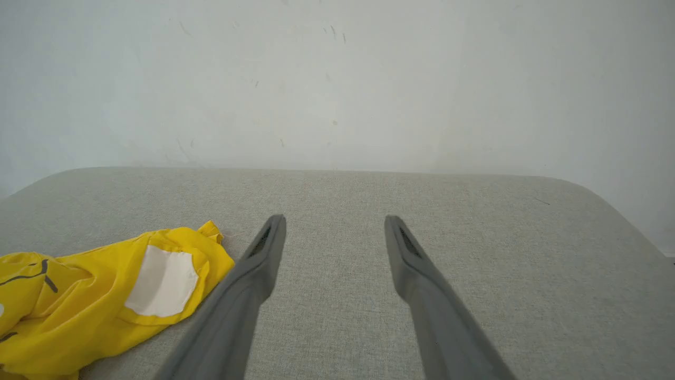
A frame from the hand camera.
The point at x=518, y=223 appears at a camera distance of 32.8 centimetres.
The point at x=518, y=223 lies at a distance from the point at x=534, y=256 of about 5.6 centimetres.
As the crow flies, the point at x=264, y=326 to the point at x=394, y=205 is 22.7 centimetres.
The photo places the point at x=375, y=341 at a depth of 20.7 centimetres.
